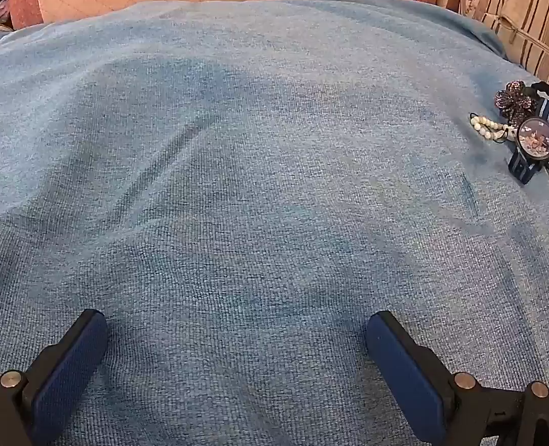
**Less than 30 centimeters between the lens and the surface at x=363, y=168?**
Yes.

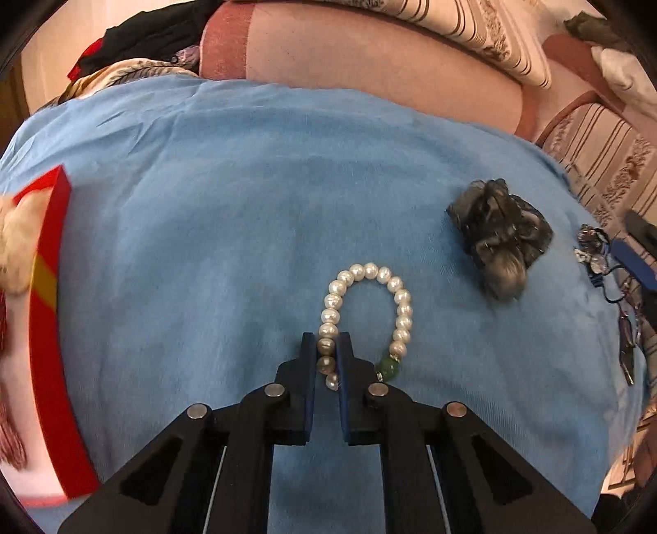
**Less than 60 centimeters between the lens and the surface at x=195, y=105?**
Yes.

